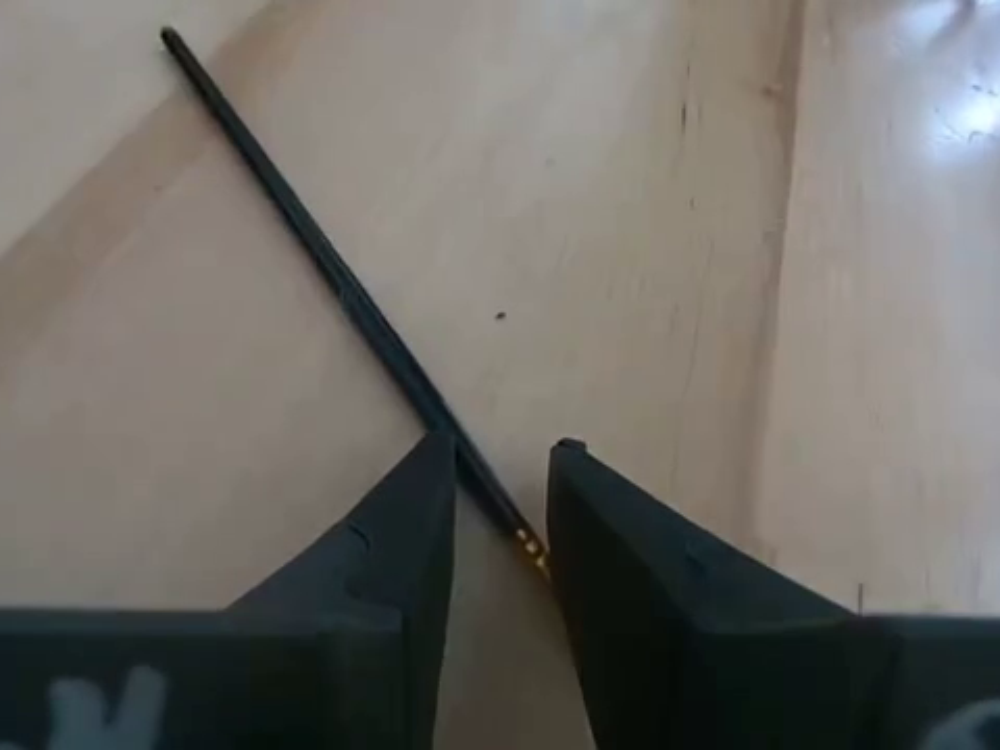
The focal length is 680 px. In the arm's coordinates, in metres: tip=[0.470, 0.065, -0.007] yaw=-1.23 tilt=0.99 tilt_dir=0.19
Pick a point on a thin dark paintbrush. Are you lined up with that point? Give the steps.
Thin dark paintbrush: pixel (330, 273)
Where the gripper would land if it went straight down: (510, 493)
Gap right in the image ≈ -0.033 m
Gap up in the image ≈ 0.038 m
Image right, in the arm's axes = (cos(yaw), sin(yaw)) = (cos(-1.23), sin(-1.23)) = (0.334, -0.942)
Image up, in the arm's axes = (-sin(yaw), cos(yaw)) = (0.942, 0.334)
Move = gap right × image right + gap up × image up = -0.033 × (0.334, -0.942) + 0.038 × (0.942, 0.334) = (0.025, 0.044) m
New position = tip + move = (0.470, 0.065) + (0.025, 0.044) = (0.495, 0.109) m
Length of the move = √(0.025² + 0.044²) = 0.051 m
Lined up (within 0.02 m)? 0.051 ≥ 0.02, so no
